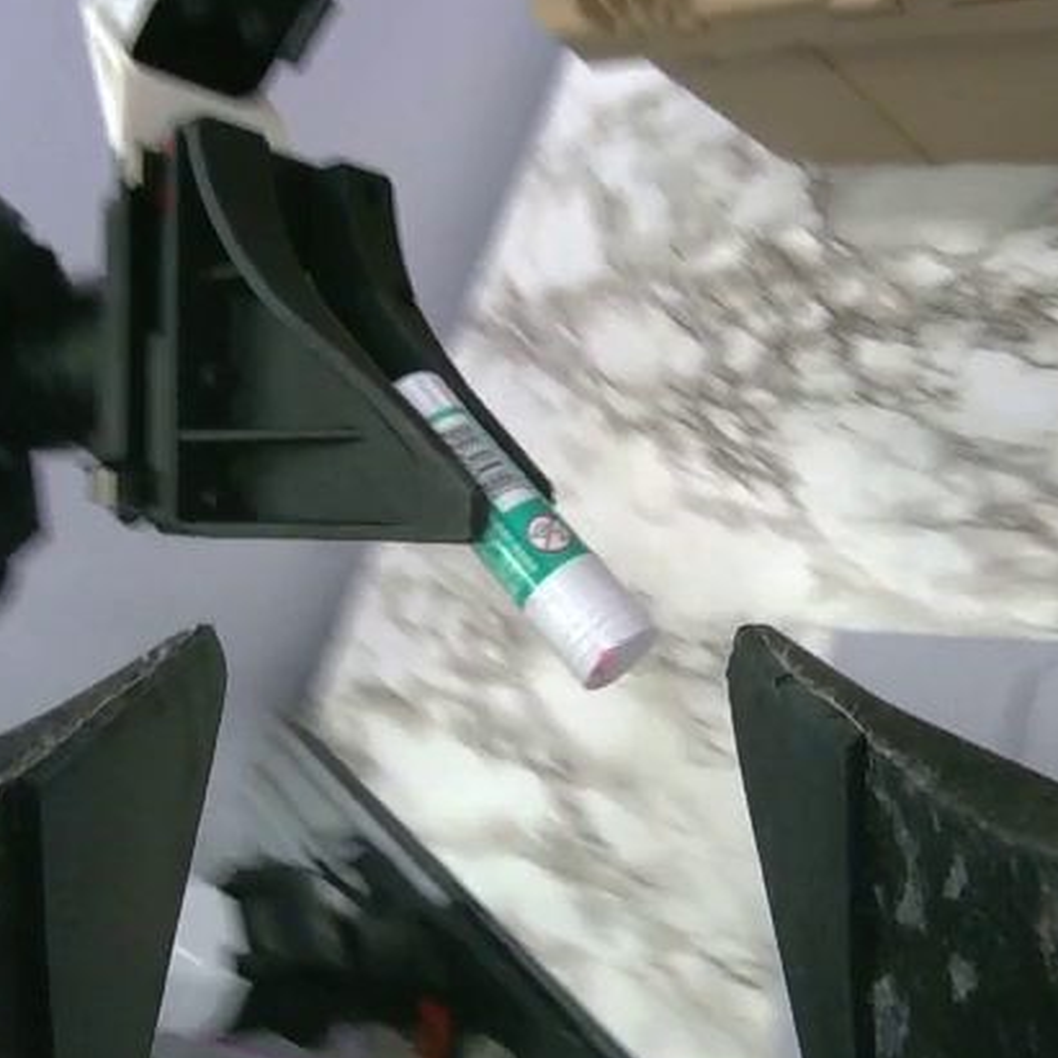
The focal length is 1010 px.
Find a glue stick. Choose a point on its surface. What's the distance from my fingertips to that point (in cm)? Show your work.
Where the fingertips would meet: pixel (472, 652), depth: about 14.9 cm
Glue stick: pixel (593, 621), depth: about 19.5 cm
Forward = object depth - fingertip depth = 19.5 - 14.9 = 4.6 cm
Right of the fingertips: about 2.1 cm
Down from the fingertips: about 0.0 cm
Straight-line distance = sqrt(forward^2 + right^2 + down^2) = sqrt(4.6^2 + 2.1^2 + 0.0^2) = 5.1 cm
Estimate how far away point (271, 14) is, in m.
0.263
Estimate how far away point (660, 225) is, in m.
0.655
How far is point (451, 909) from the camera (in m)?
0.619
